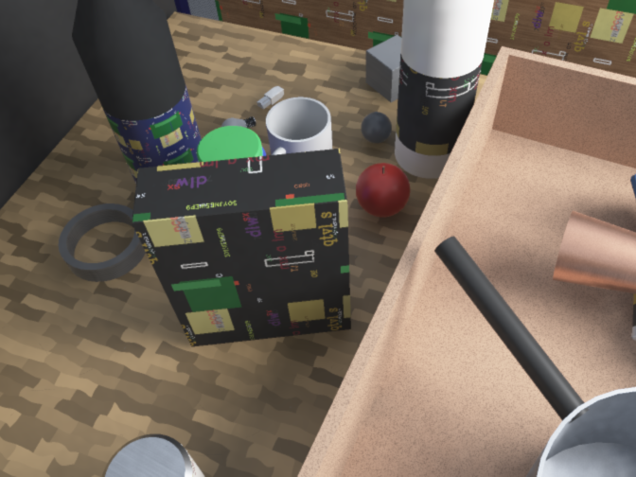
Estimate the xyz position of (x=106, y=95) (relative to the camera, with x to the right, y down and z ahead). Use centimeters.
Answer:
(-20.3, -13.8, 60.6)

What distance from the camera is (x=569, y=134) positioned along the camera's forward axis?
75.8 cm

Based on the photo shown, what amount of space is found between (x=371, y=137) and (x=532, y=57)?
0.21m

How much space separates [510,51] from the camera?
0.71 meters

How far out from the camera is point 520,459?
1.822 ft

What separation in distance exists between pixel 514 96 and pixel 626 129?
0.438 feet

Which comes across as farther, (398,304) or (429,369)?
(429,369)

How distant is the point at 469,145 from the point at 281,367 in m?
0.30

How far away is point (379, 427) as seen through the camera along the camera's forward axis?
1.905 ft

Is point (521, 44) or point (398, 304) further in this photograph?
point (521, 44)

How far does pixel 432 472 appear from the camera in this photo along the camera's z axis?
553 mm

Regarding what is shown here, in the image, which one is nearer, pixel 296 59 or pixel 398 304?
pixel 398 304

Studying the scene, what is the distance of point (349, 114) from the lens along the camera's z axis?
840mm

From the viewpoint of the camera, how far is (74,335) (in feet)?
2.17

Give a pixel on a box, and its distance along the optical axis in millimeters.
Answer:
(249, 244), 513 millimeters

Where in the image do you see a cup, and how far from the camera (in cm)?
(612, 257), 56.7 cm

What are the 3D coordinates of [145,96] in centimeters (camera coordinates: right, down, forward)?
(-16.6, -13.7, 60.5)

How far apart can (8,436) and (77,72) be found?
475 mm

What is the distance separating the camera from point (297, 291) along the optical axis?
577mm

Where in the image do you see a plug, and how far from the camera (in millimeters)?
(271, 97), 851 millimeters
